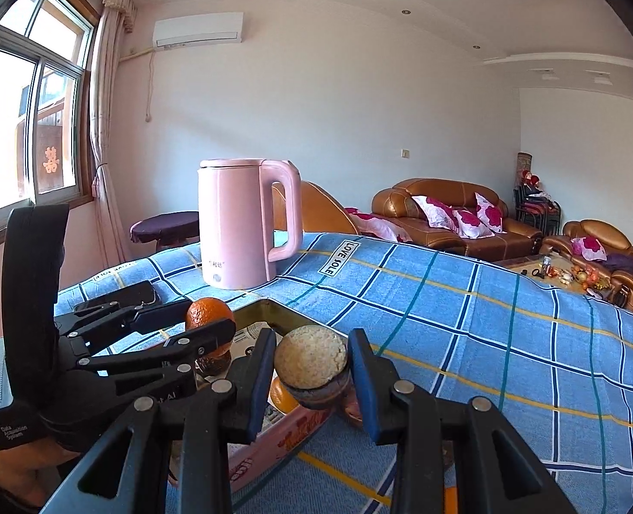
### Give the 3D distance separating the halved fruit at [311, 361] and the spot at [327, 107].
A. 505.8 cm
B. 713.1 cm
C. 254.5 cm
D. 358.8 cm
C.

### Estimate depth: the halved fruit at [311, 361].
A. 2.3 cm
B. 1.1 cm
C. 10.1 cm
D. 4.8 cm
C.

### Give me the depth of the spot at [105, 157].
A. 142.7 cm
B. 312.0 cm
A.

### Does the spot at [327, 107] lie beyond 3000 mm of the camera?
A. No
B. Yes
A.

